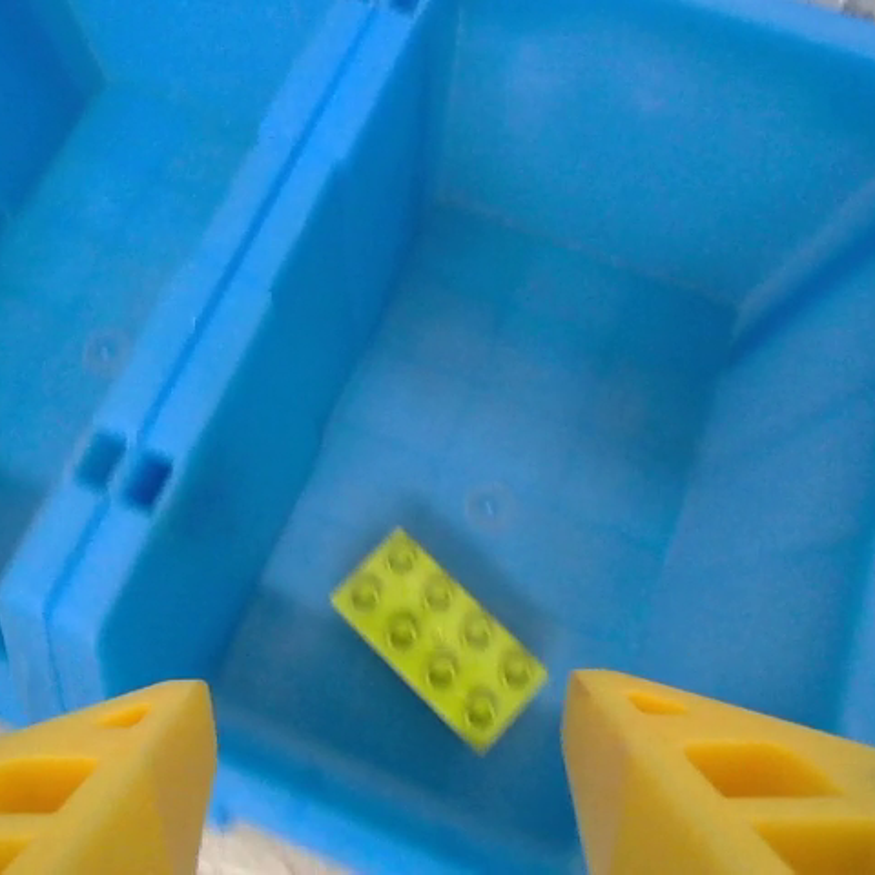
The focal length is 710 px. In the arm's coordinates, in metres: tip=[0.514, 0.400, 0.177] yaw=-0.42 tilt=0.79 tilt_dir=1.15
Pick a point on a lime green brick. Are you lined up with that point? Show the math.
Lime green brick: pixel (411, 611)
Spot straight below the gripper: (384, 703)
Error right in the picture ≈ 0.009 m
Error up in the picture ≈ 0.027 m
Picture right, in the arm's axes = (cos(yaw), sin(yaw)) = (cos(-0.42), sin(-0.42)) = (0.913, -0.408)
Picture up, in the arm's axes = (-sin(yaw), cos(yaw)) = (0.408, 0.913)
Move = error right * picture right + error up * picture up = 0.009 * (0.913, -0.408) + 0.027 * (0.408, 0.913) = (0.019, 0.021) m
Goal = tip + move = (0.514, 0.400) + (0.019, 0.021) = (0.533, 0.421) m
Length of the move = sqrt(0.019^2 + 0.021^2) = 0.028 m
Lined up (within 0.02 m)? 0.028 >= 0.02, so no
